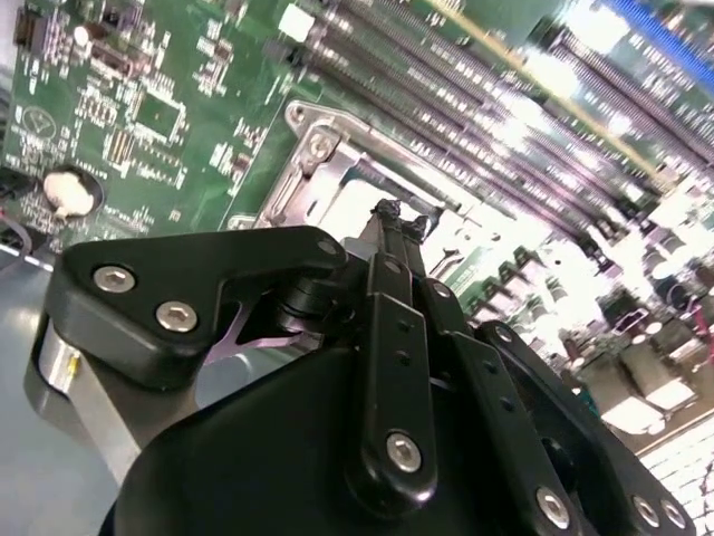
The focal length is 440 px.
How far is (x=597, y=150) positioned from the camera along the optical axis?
16.2cm

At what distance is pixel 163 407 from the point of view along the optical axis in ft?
0.229

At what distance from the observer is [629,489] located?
80mm

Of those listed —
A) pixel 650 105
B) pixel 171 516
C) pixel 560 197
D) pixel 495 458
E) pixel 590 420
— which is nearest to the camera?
pixel 171 516

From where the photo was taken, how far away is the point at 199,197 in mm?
185

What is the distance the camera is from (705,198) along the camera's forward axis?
0.566 ft

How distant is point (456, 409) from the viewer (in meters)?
0.087

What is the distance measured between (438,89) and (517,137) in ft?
0.113

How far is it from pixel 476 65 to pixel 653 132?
6.6cm

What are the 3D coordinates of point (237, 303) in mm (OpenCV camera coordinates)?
(-25, 8, 94)

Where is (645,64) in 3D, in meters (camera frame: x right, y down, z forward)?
(0.097, -0.067, 0.146)

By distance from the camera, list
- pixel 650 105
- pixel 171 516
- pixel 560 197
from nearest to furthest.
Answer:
pixel 171 516
pixel 650 105
pixel 560 197

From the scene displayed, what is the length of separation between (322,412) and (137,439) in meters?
0.028

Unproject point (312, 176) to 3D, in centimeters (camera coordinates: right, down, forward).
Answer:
(-1.6, -3.4, 16.9)

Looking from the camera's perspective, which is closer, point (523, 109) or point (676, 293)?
point (523, 109)

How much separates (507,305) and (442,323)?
103 mm

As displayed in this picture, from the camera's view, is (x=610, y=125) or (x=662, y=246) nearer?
(x=610, y=125)

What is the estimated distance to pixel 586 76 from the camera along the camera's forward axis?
144 mm

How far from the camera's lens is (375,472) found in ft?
0.190

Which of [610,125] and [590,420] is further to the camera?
[610,125]

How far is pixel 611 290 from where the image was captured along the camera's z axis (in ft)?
0.656

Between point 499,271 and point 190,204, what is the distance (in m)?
0.137
